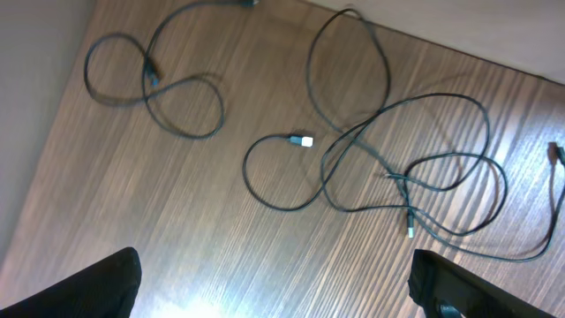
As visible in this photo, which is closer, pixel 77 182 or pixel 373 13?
pixel 373 13

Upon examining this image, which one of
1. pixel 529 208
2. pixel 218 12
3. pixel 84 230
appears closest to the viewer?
pixel 529 208

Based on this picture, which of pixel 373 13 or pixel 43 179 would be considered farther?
pixel 43 179

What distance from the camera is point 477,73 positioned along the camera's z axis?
0.362 meters

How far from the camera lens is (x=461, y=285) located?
0.236 ft

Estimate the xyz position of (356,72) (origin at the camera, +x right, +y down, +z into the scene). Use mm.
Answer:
(105, -117, 390)

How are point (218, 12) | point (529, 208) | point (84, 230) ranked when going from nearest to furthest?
point (529, 208)
point (218, 12)
point (84, 230)

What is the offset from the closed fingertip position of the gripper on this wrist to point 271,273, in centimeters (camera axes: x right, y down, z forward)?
(-1.1, 13.0, 31.6)

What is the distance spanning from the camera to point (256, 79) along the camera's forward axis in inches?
16.41

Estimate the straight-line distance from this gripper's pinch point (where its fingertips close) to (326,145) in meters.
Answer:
0.314

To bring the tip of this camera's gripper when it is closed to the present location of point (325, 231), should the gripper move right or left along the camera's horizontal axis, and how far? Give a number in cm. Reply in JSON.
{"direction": "right", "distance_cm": 6.4}

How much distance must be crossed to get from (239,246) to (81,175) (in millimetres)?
294

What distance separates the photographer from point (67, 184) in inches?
18.79

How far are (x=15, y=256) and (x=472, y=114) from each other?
75.5 cm

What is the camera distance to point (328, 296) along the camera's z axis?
0.396m

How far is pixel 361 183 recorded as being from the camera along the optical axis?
15.30 inches

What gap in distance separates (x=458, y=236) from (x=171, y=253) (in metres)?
0.407

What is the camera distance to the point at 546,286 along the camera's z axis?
1.141ft

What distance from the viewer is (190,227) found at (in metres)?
0.435

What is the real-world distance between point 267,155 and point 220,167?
0.075 meters

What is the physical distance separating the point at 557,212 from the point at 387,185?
196mm

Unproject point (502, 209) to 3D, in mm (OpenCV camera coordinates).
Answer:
(281, 65, 356)

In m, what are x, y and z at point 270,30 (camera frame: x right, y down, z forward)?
(-0.013, -0.185, 0.413)

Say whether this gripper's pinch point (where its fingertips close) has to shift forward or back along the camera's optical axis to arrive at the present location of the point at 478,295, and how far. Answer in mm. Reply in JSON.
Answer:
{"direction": "back", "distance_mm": 28}

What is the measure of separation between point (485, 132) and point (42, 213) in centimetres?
69.1

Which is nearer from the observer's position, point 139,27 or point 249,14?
point 249,14

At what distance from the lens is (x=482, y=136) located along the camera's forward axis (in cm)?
36.1
